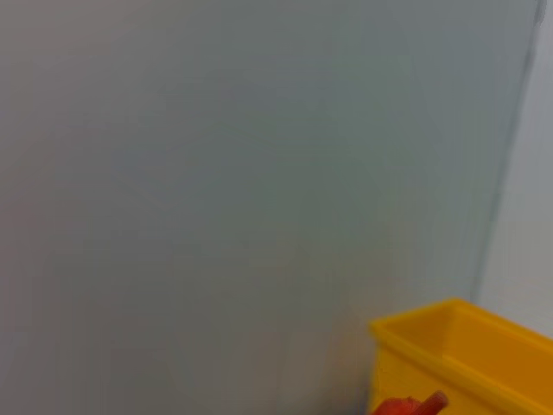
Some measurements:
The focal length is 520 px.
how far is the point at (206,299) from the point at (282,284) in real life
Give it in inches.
3.1 inches
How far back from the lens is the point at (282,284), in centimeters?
42.4 centimeters
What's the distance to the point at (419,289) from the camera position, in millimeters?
607 millimeters
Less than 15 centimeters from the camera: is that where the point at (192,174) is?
no
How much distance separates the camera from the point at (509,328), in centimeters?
50.1 centimeters
